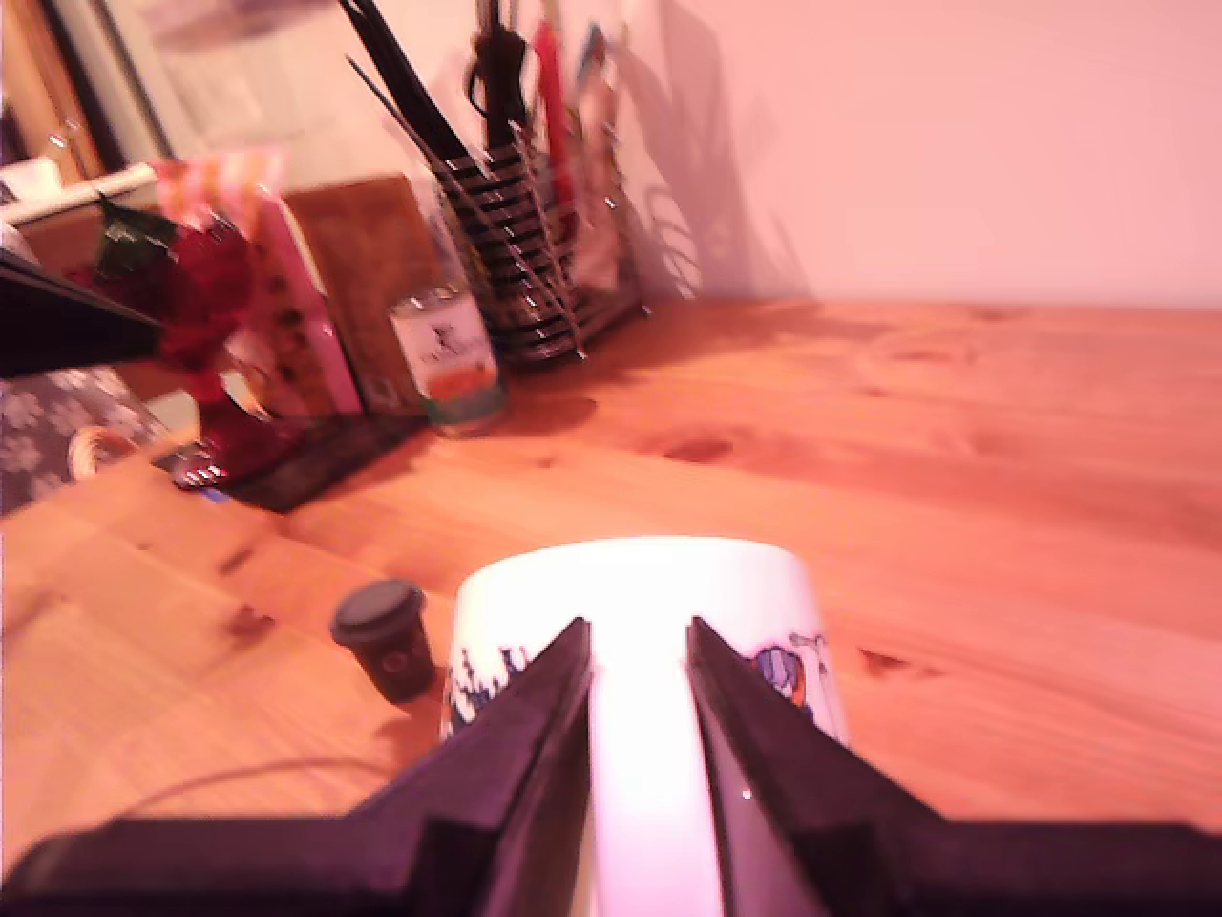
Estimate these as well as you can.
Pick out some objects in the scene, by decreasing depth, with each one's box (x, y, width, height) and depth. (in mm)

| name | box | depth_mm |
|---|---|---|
| black wire basket | [432, 126, 213, 237] | 613 |
| wooden cutting board | [286, 176, 153, 237] | 575 |
| red glass goblet | [90, 218, 214, 271] | 542 |
| tin can | [391, 285, 115, 151] | 534 |
| small black cup | [332, 579, 103, 124] | 324 |
| white mug | [443, 537, 405, 380] | 110 |

